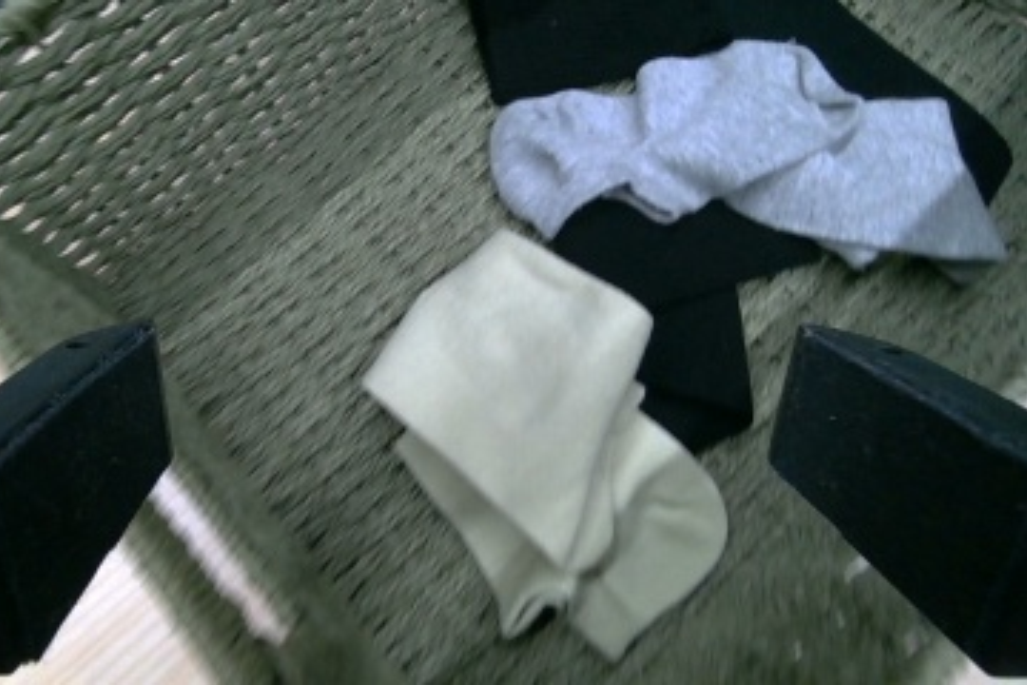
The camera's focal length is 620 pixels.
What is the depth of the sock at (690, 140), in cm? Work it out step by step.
True size: about 17.7 cm
Opposite edges: (495, 128), (959, 158)
Apparent size = sqrt((959 - 495)^2 + (158 - 128)^2) = 465 px
Depth = focal length * true size / apparent size = 620 * 17.7 / 465 = 23.6 cm
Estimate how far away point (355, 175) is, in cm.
27.5
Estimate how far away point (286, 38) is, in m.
0.241
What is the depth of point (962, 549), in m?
0.066
